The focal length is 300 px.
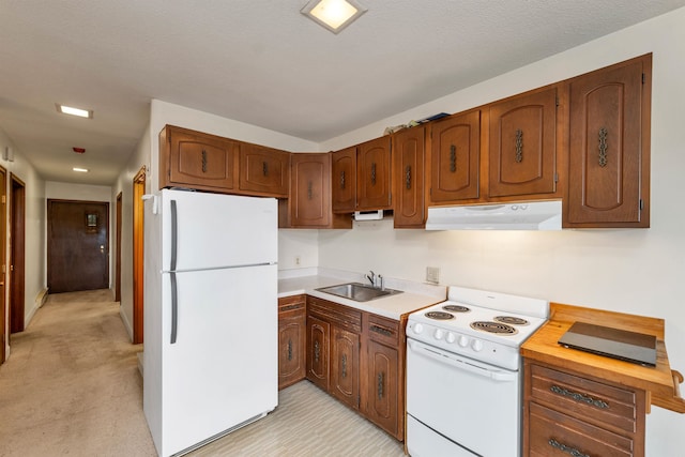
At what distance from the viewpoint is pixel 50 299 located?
604 cm

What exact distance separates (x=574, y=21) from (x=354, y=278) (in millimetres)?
2541

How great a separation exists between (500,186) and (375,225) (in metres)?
1.39

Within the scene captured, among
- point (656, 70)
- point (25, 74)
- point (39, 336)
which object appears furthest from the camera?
point (39, 336)

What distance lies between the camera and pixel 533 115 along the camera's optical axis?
1696mm

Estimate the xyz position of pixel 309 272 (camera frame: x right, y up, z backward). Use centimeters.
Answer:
(-40, -54, -364)

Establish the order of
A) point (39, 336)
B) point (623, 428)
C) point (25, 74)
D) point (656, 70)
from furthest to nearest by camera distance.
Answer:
1. point (39, 336)
2. point (25, 74)
3. point (656, 70)
4. point (623, 428)

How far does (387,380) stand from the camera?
2092 millimetres

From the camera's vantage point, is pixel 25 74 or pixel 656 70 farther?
pixel 25 74

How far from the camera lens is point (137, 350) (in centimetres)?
362

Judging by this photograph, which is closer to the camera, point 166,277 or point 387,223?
point 166,277

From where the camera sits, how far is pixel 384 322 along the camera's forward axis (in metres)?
2.10

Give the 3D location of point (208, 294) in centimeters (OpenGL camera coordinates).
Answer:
(-92, -45, -203)

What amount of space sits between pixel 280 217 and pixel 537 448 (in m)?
2.60

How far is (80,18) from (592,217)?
2763 mm

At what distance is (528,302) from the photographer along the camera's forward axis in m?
1.92

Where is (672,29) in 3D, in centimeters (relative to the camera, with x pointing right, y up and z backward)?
(164, 99, -148)

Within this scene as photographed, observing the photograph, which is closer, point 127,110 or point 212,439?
point 212,439

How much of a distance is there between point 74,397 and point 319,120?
334cm

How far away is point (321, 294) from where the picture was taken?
2.66m

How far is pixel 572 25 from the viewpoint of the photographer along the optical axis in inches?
61.5

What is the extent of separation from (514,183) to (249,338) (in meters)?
2.09

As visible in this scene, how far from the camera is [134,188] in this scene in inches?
146
